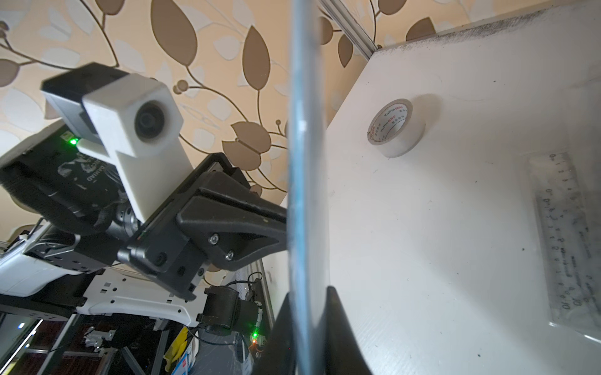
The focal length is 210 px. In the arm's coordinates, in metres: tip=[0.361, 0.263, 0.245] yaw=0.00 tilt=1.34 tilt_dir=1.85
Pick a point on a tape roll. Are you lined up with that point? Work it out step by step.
Tape roll: at (389, 121)
Spot straight below the gripper: (485, 354)
Gap right in the image ~ 0.010 m (measured parallel to the ground, though from here the point appears left of the landing spot)
Gap up in the image ~ 0.360 m
Image right, in the arm's axes = (cos(yaw), sin(yaw)) = (cos(0.00), sin(0.00)) = (1.000, 0.000)
Image up, in the arm's axes = (-sin(yaw), cos(yaw)) = (0.000, 1.000)
Move = gap right * image right + gap up * image up = 0.010 * (1.000, 0.000) + 0.360 * (0.000, 1.000) = (0.010, 0.360) m
Target = tip + move = (0.361, 0.263) + (0.010, 0.360) = (0.371, 0.623) m
Length of the move = sqrt(0.010**2 + 0.360**2) = 0.360 m
Lined up (within 0.02 m)? 0.360 >= 0.02, so no
